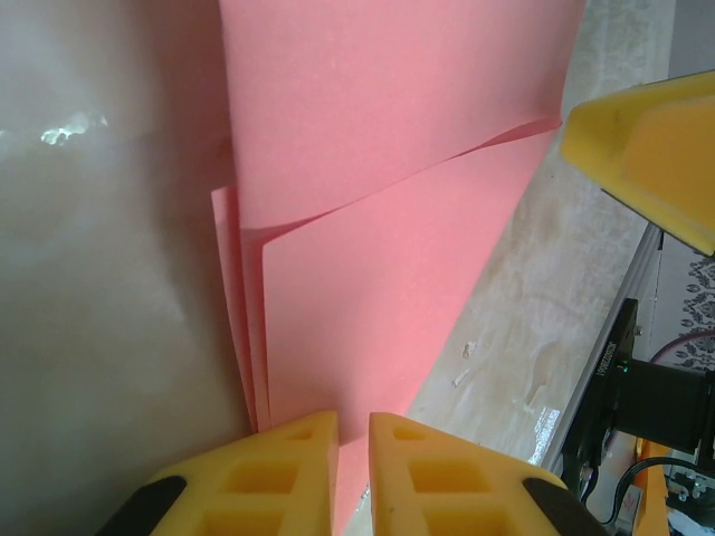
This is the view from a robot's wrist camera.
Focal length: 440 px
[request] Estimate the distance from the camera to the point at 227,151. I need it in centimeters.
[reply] Approximately 7.1cm.
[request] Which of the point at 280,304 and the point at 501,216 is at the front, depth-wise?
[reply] The point at 280,304 is the nearer one.
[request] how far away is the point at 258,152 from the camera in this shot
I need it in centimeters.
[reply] Estimated at 7.0cm.
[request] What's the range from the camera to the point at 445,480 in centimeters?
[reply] Somewhere near 7.2cm.
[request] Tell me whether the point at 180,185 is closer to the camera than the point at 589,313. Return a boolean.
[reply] True
